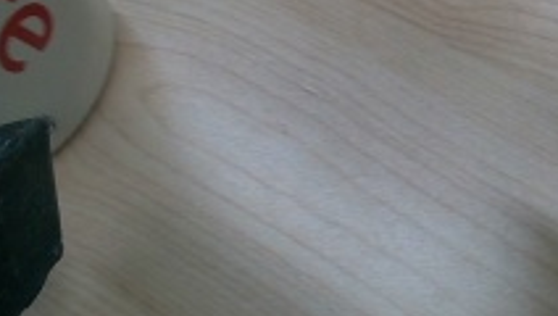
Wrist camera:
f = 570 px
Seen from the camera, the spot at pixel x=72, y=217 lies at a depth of 0.130 m.
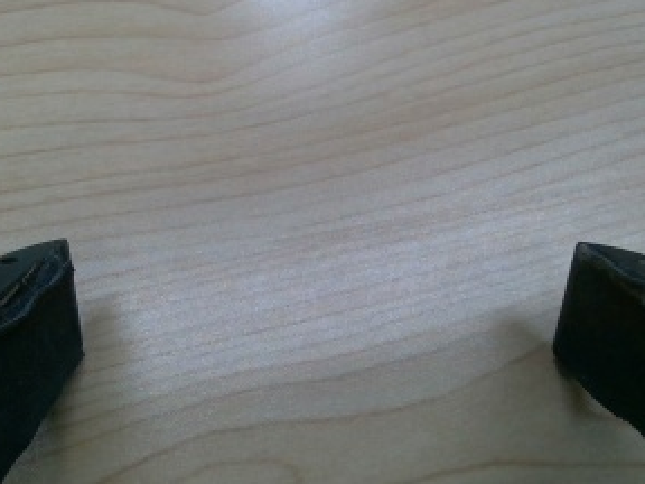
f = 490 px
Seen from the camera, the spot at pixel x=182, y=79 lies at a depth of 0.154 m.
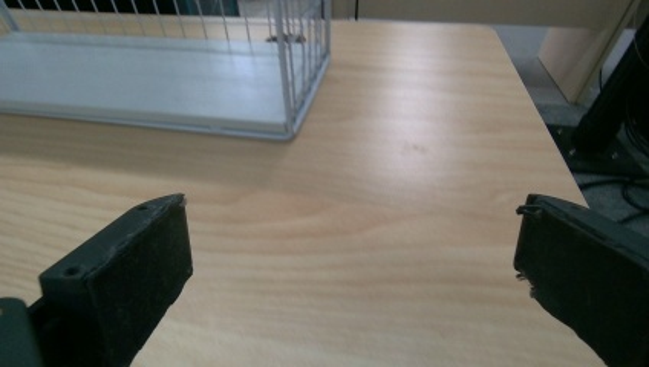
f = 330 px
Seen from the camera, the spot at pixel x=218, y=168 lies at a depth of 0.240 m.
